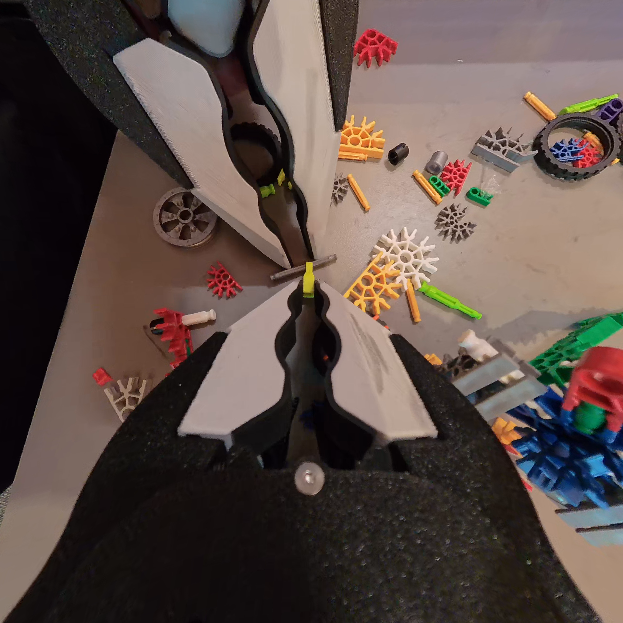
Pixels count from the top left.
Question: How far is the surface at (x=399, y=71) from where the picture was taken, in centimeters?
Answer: ~17.8 centimetres

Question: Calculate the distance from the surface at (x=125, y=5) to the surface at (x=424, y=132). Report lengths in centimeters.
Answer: ~16.2 centimetres

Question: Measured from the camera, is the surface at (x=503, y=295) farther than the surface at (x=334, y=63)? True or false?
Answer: True

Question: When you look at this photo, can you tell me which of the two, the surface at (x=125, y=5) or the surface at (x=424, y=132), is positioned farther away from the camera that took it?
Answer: The surface at (x=424, y=132)

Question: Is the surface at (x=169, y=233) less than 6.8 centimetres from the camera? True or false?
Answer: False

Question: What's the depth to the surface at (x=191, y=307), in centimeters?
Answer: ~15.4 centimetres

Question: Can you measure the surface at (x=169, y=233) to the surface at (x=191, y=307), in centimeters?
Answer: ~4.6 centimetres

